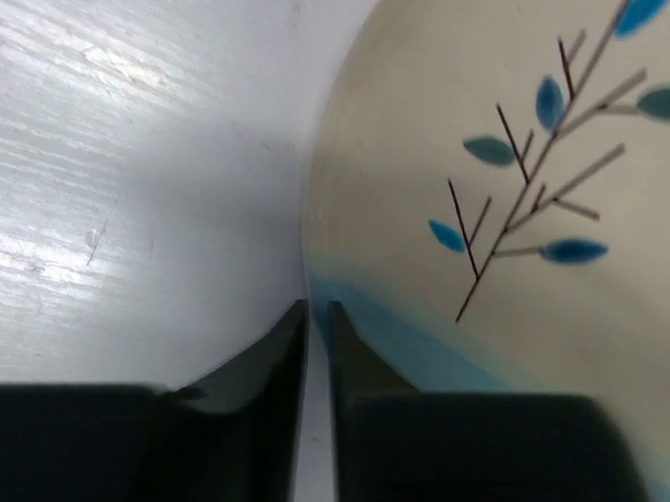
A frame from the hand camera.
Point (455, 249) appears at a camera distance of 17 cm.
The plate seen at (520, 206) sits 18 cm from the camera.
The range from the camera to point (313, 269) is 15 cm.
Point (177, 110) is at a depth of 13 cm.
The segment joining point (27, 270) and point (177, 110) has a length of 6 cm.
